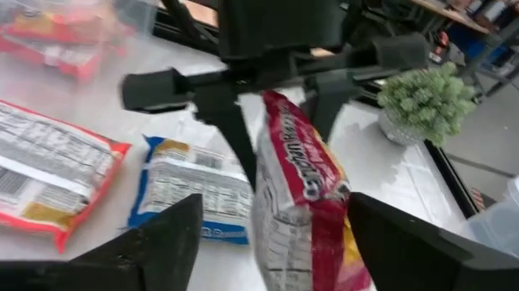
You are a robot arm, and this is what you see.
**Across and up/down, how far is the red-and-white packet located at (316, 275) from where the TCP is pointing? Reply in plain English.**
Pointing the fingers straight at the red-and-white packet located at (316, 275) calls for a shift of 1.7 cm right and 2.8 cm down.

